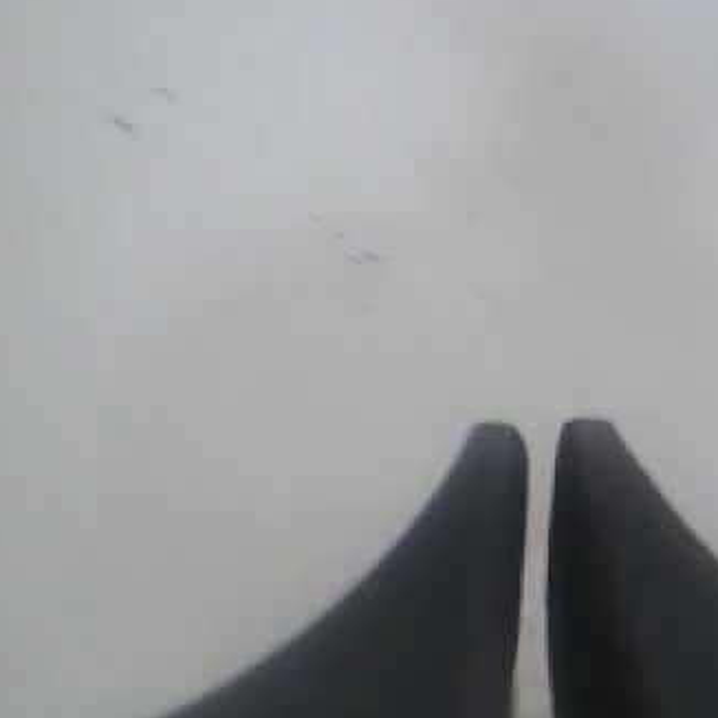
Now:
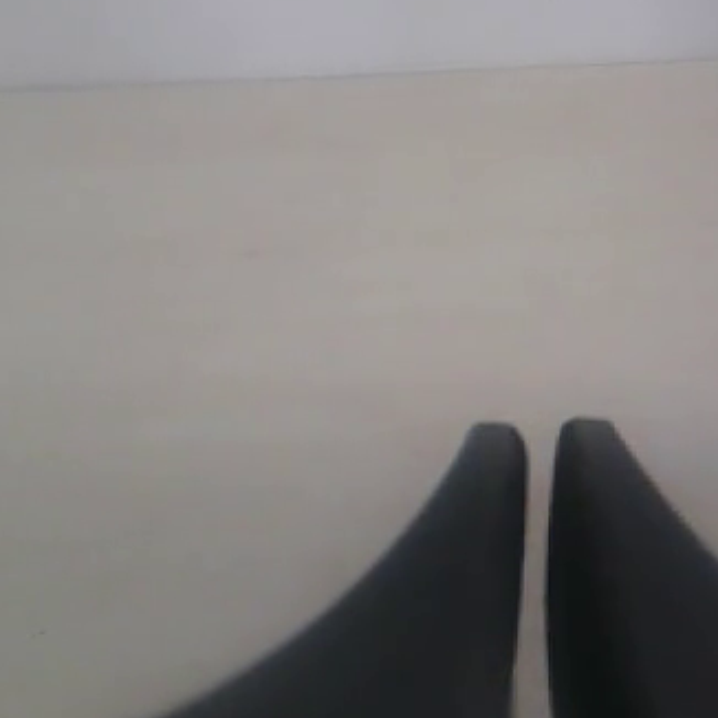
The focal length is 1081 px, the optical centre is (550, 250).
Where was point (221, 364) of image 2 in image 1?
out of view
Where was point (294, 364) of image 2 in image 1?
out of view
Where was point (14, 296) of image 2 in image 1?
out of view
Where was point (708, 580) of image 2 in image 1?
on the gripper
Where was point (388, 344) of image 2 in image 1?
out of view
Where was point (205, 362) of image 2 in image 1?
out of view
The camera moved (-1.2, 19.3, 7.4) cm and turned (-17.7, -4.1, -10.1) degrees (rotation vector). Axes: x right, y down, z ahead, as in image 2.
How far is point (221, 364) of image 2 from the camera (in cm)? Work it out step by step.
Match in image 1: out of view, so can't triangulate
Depth ≈ 34.0 cm
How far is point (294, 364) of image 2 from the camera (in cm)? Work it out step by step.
Match in image 1: out of view, so can't triangulate
Depth ≈ 33.8 cm
